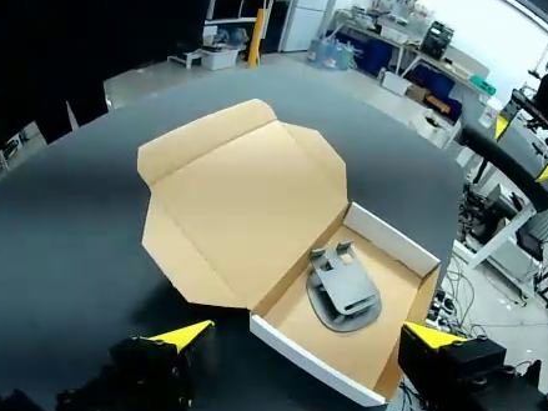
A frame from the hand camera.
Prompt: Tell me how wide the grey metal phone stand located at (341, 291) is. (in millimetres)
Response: 70 mm.

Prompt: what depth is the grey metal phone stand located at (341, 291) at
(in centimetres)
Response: 26.9 cm.

